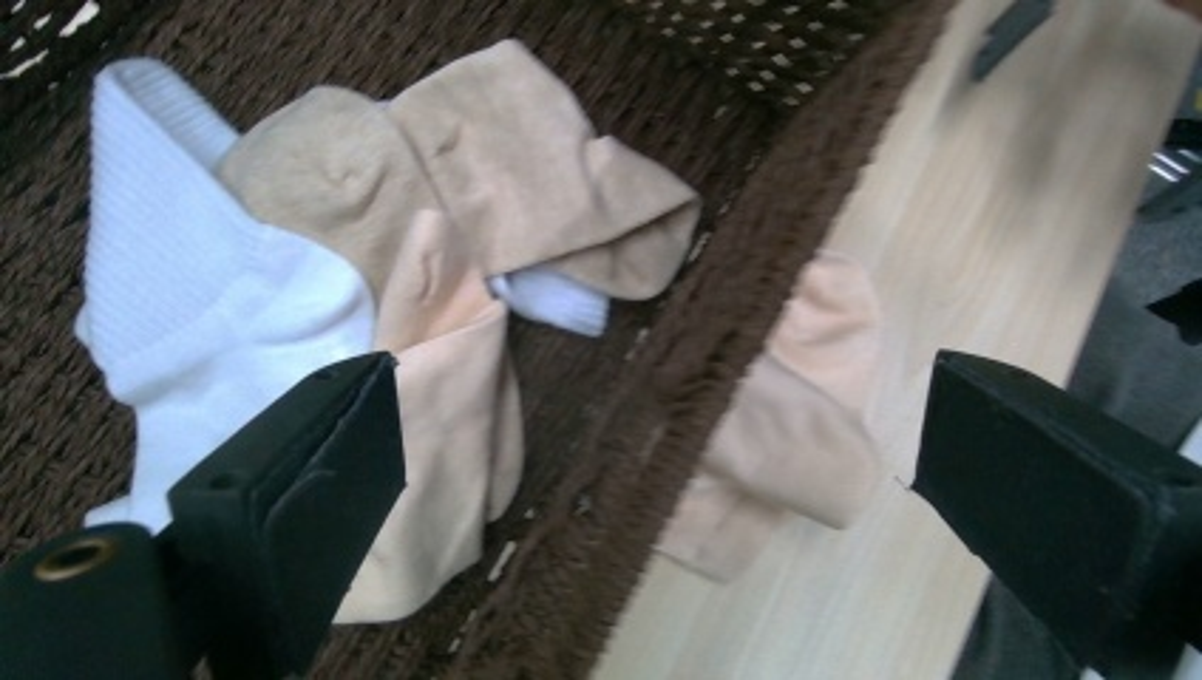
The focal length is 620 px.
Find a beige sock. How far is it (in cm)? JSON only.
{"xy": [789, 451], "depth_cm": 22.9}
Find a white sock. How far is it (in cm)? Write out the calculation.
Position in the image: (540, 293)
Edges: (489, 278), (605, 313)
Apparent span = sqrt((605 - 489)^2 + (313 - 278)^2) = 121 px
Actual span ≈ 4.6 cm
Depth = focal length * actual span / apparent span = 620 * 4.6 / 121 = 23.6 cm
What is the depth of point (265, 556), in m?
0.061
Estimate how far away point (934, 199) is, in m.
0.291
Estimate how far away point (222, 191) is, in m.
0.205
